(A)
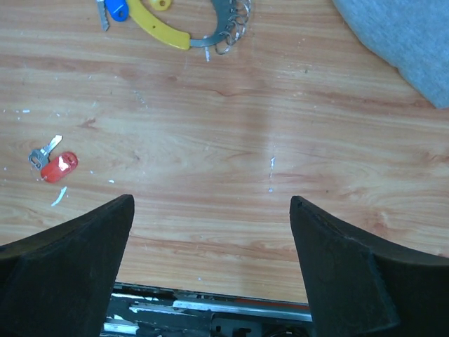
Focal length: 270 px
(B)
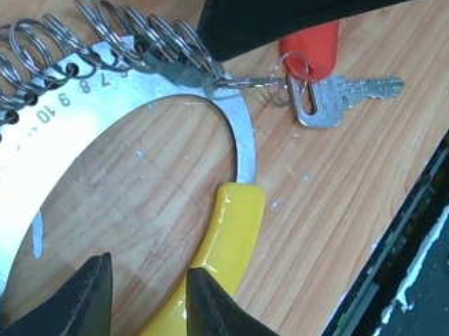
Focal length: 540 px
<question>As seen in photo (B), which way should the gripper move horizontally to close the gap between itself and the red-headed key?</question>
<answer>right</answer>
